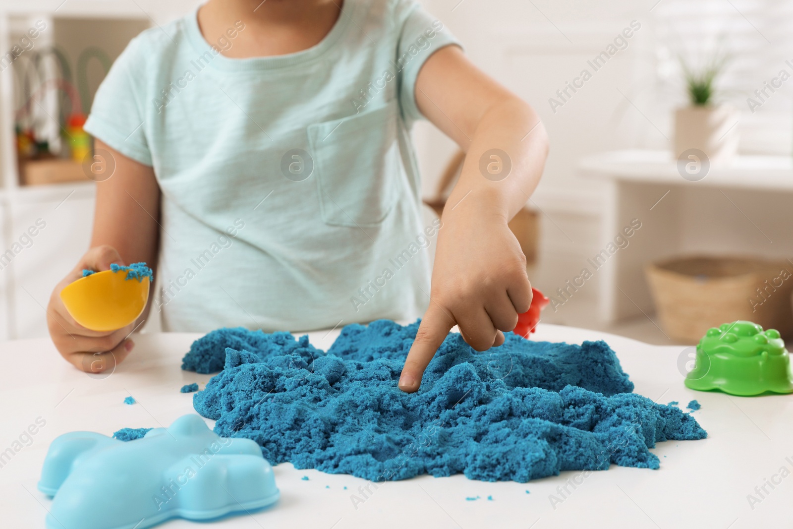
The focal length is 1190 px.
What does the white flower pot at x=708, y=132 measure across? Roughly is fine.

Roughly 11 centimeters.

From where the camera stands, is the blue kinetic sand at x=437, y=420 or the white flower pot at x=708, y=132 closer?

The blue kinetic sand.

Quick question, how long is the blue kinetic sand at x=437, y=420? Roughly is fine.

Roughly 33 centimeters.

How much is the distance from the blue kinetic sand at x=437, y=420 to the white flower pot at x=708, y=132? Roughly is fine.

Roughly 147 centimeters.

